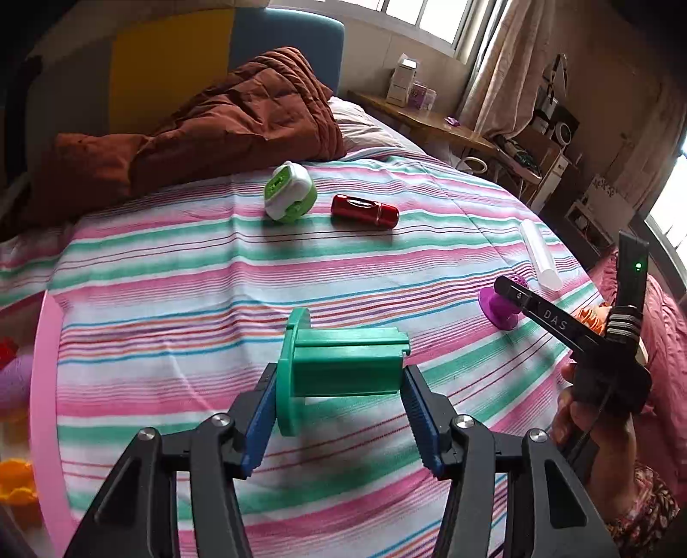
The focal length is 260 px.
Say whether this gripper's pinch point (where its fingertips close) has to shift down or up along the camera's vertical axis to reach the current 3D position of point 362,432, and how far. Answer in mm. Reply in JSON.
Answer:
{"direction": "down", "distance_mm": 45}

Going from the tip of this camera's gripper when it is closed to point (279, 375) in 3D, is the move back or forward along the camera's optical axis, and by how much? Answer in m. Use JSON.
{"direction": "back", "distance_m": 0.030}

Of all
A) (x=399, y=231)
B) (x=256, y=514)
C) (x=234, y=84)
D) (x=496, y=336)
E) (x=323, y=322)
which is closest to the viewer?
(x=256, y=514)

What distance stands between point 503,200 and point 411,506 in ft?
1.934

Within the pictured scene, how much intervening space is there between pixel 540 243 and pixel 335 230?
0.344m

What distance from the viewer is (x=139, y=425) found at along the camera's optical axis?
10.9cm

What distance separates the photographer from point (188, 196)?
0.246 meters

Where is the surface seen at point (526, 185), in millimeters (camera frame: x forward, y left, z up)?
(1482, -1393, 859)

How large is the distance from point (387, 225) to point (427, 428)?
23.5 cm

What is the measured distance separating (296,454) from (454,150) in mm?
1123

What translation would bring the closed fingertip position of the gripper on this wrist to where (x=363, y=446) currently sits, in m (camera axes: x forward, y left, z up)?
(0.009, -0.013, -0.052)

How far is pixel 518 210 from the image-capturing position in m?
0.457

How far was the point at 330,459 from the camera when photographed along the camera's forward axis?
130 mm

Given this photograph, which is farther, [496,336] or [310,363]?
[496,336]

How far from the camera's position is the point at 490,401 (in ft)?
0.573

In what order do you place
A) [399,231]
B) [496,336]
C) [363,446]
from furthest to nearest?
[399,231]
[496,336]
[363,446]

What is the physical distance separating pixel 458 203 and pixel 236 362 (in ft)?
1.294

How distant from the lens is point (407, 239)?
279 millimetres

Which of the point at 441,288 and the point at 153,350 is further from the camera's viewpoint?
the point at 441,288

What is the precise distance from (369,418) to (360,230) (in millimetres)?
190

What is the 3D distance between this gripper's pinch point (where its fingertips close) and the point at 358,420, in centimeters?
4.4

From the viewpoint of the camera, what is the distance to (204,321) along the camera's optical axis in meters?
0.165

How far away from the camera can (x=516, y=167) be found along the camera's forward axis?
3.858 ft

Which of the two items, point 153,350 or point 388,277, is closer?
point 153,350

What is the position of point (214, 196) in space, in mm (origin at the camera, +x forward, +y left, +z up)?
(253, 141, 115)

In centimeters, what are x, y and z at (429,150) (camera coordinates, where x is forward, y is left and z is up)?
(88.2, -35.2, 59.4)

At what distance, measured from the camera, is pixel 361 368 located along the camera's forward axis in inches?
4.45
